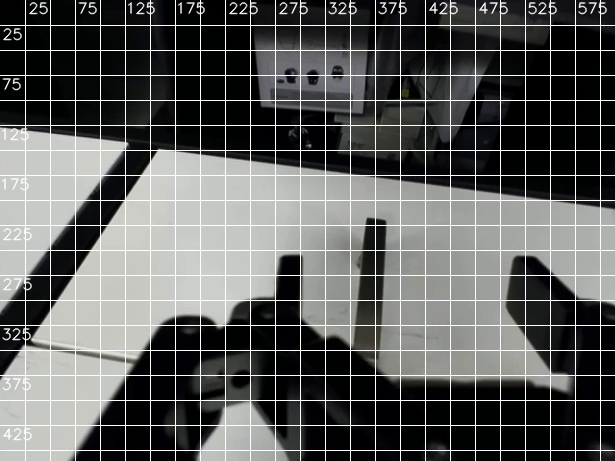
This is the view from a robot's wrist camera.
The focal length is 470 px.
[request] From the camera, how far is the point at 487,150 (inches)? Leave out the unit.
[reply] 24.5
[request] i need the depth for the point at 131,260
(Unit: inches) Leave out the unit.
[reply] 11.1
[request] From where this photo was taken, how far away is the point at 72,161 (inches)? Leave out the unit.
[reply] 13.5
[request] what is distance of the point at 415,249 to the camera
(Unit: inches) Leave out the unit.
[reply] 11.7
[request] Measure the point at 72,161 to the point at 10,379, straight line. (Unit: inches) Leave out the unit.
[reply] 6.6
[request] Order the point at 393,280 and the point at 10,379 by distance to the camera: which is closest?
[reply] point at 10,379
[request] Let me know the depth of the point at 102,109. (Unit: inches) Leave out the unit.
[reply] 31.5
